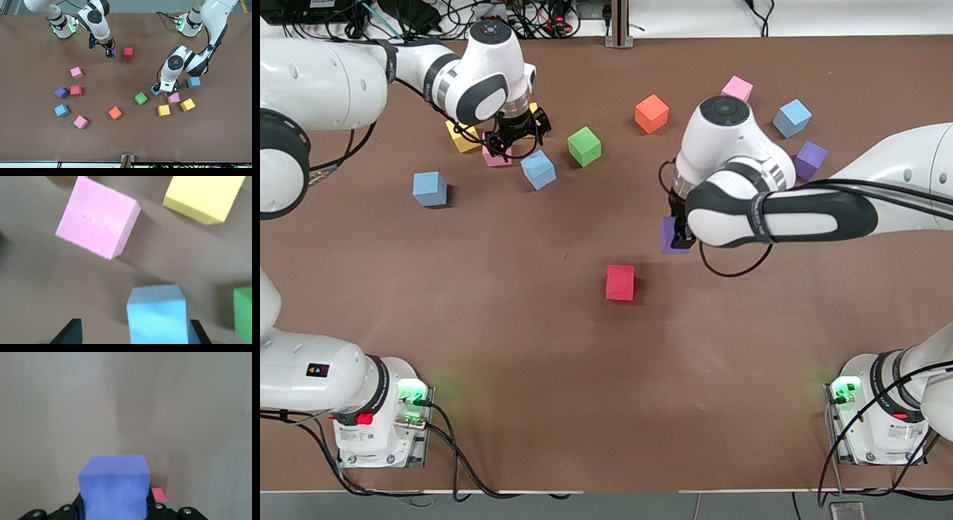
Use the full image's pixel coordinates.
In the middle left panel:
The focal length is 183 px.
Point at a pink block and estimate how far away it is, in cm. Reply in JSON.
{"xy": [98, 216], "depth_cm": 17.5}
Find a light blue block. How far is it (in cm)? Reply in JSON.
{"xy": [158, 320], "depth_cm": 18.4}
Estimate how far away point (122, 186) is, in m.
0.227
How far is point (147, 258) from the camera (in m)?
0.238
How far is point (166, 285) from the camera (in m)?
0.239
